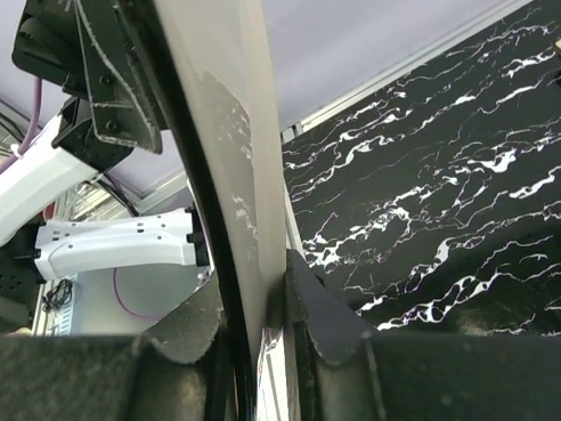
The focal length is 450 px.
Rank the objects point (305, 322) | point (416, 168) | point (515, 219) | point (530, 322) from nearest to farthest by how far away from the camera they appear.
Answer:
point (305, 322) → point (530, 322) → point (515, 219) → point (416, 168)

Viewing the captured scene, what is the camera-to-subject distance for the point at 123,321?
782 millimetres

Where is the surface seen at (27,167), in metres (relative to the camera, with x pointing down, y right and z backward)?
(-0.044, -0.255, -0.440)

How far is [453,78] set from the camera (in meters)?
0.677

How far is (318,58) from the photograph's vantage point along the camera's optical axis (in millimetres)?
780

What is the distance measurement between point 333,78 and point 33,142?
1.760ft

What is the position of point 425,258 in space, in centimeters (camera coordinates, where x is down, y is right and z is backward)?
(5.9, 18.1, -56.2)

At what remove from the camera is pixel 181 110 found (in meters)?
0.065

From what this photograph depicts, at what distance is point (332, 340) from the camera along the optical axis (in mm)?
72

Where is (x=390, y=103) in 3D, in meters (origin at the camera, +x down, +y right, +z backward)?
(-0.172, 0.176, -0.716)

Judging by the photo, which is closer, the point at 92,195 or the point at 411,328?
the point at 411,328

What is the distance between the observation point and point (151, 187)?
94.3 centimetres

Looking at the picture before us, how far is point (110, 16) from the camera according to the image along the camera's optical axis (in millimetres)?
269

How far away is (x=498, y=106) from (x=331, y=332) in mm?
629

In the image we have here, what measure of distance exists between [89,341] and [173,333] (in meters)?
0.044

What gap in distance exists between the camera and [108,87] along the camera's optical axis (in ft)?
0.956

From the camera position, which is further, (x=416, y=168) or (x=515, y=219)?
(x=416, y=168)

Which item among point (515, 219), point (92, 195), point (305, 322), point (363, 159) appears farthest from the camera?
point (92, 195)

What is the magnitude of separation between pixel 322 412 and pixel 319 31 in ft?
2.502

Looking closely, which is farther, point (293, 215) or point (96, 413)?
point (293, 215)

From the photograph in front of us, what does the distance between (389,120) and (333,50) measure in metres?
0.175

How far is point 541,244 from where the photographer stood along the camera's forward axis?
500mm

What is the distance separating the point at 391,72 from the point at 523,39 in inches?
7.81
